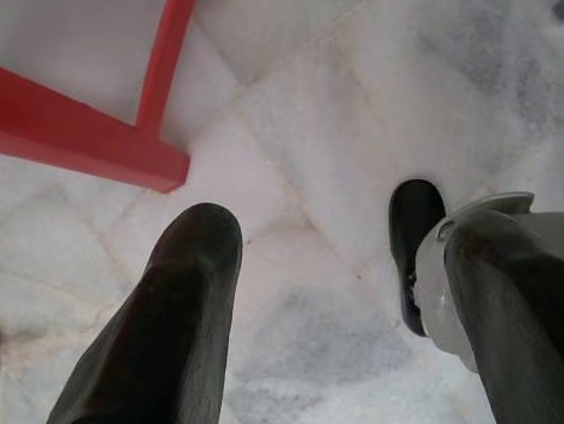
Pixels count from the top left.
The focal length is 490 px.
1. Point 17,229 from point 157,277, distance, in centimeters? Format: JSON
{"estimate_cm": 74.3}
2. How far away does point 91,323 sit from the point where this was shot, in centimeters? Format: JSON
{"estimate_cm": 70.8}
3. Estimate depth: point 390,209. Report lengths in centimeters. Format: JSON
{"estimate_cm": 62.1}
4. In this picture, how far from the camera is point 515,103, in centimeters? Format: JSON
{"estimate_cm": 59.0}
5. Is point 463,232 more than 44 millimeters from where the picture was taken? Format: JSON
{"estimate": true}
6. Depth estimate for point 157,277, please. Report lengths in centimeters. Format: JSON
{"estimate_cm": 7.3}
